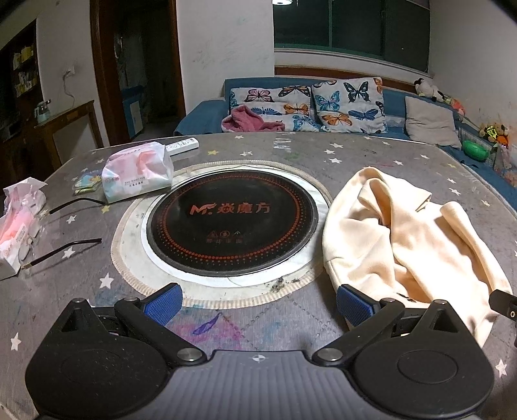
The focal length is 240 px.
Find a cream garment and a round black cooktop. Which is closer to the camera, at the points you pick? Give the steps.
Cream garment: pixel (388, 241), depth ≈ 21.1 cm
Round black cooktop: pixel (223, 223), depth ≈ 31.0 cm
Depths: 21.1 < 31.0
Closer to the camera: cream garment
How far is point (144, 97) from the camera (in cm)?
287.8
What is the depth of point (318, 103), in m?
1.623
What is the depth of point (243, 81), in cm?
162.5
